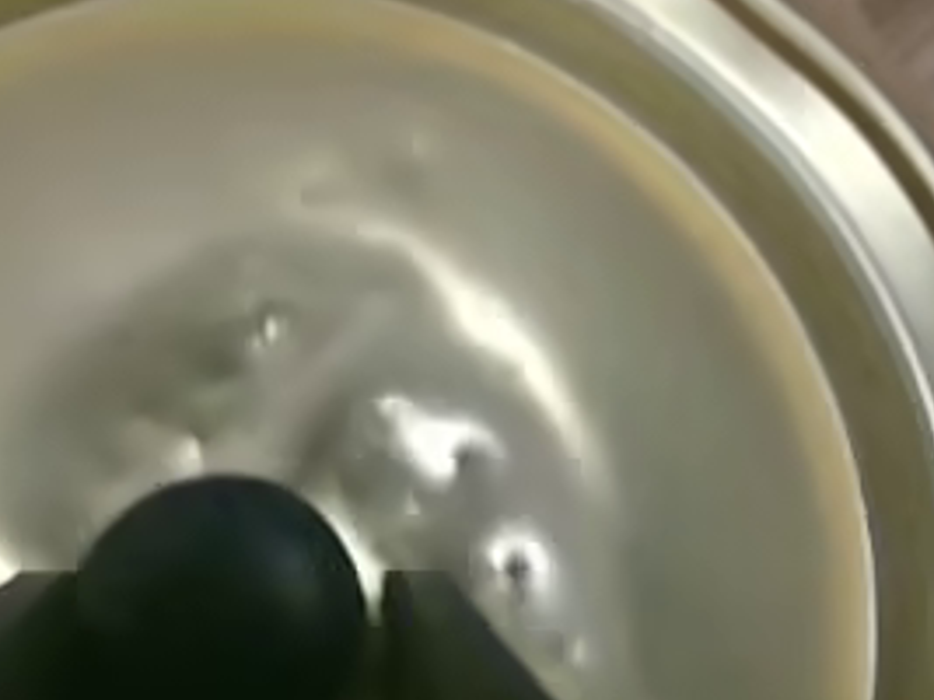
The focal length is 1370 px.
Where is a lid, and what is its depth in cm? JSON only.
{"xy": [57, 166], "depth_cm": 14.2}
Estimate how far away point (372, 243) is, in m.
0.142
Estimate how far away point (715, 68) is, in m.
0.143
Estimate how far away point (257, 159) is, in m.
0.143
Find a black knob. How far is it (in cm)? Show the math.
Pixel: (222, 596)
Edge pixels: (84, 647), (364, 602)
Span in the image = √((364 - 84)² + (647 - 602)²) = 284 px
Actual span ≈ 2.5 cm
Distance from the camera = focal length × actual span / span in the image = 1370 × 2.5 / 284 = 12.1 cm
